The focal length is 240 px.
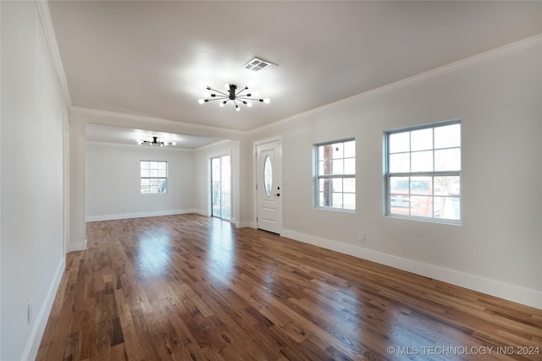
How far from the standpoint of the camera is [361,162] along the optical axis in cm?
381

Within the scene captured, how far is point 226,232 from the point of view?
585 cm

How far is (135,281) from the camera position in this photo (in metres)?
2.98

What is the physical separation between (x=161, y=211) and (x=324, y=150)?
6746mm

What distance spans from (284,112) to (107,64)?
292 centimetres

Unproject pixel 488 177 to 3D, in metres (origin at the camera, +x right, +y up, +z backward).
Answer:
(2.34, 0.04, -2.63)

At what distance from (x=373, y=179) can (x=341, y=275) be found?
1.48 m

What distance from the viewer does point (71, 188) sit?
170 inches

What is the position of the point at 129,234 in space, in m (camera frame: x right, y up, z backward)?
(-3.30, -1.26, -5.68)

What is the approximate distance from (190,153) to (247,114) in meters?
5.29

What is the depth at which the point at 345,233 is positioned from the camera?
402 centimetres

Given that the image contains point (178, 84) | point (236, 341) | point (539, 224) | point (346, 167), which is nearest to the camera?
point (236, 341)

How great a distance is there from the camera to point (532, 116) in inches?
93.2

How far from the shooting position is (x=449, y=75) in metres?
2.88

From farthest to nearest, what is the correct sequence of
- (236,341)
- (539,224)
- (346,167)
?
(346,167), (539,224), (236,341)

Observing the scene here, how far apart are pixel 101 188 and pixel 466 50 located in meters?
9.17

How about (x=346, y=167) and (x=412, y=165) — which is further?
(x=346, y=167)

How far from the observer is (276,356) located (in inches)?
66.5

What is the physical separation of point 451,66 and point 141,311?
4.21 meters

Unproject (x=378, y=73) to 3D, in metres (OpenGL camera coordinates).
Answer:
(1.35, 1.34, -3.06)

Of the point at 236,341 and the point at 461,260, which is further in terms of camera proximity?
the point at 461,260

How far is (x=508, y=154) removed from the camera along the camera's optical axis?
2.50 m

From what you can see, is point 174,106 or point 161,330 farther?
point 174,106
